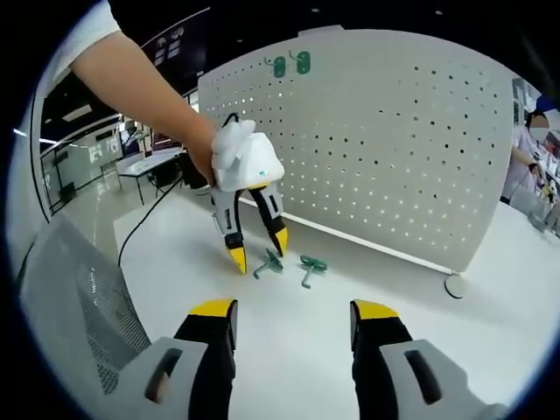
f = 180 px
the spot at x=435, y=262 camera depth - 0.246 metres
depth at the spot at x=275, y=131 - 0.333 metres
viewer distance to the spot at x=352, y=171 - 0.281 metres
